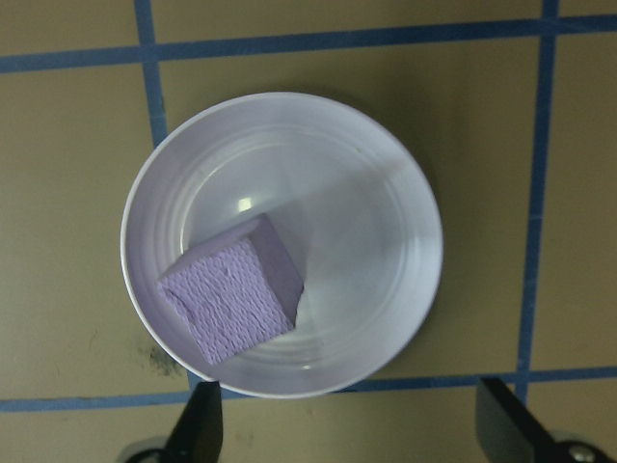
Question: Determine whether the purple plate at 385,193 is narrower than 380 millimeters. True or false?
Answer: true

Question: Compare the depth of the purple plate at 385,193 and the purple block at 231,298; which is closer to the camera?
Answer: purple block

